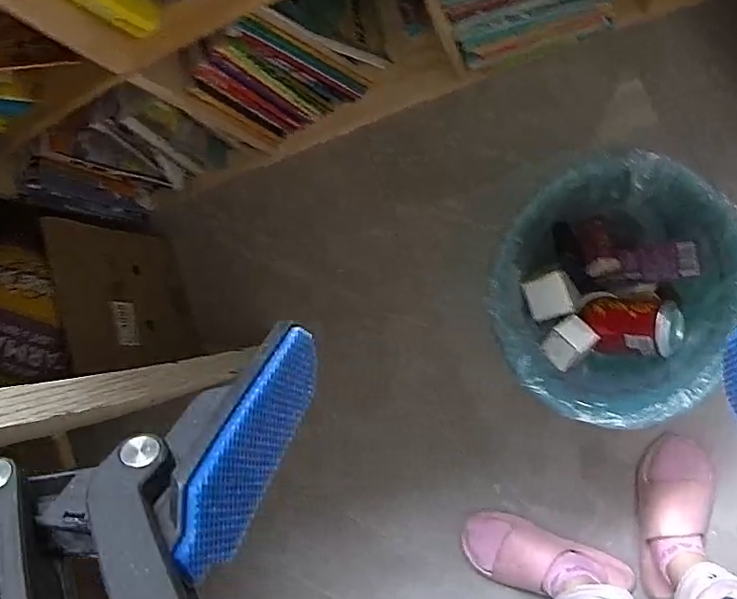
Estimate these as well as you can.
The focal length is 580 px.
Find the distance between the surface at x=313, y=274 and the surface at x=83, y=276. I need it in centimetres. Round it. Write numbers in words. thirty-two centimetres
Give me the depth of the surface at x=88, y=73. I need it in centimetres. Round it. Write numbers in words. forty-nine centimetres
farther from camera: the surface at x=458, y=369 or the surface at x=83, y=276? the surface at x=458, y=369
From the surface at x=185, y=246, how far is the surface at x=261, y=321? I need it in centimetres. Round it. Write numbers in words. seventeen centimetres
